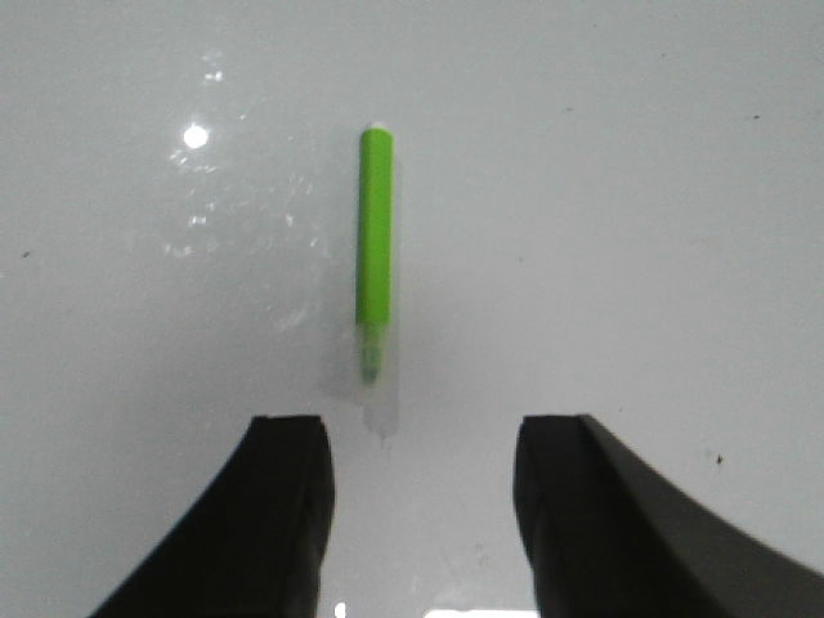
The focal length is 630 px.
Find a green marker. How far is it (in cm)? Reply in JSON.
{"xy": [376, 140], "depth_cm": 30.0}
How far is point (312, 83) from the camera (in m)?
0.322
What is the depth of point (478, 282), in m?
0.298
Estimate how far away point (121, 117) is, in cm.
31.1
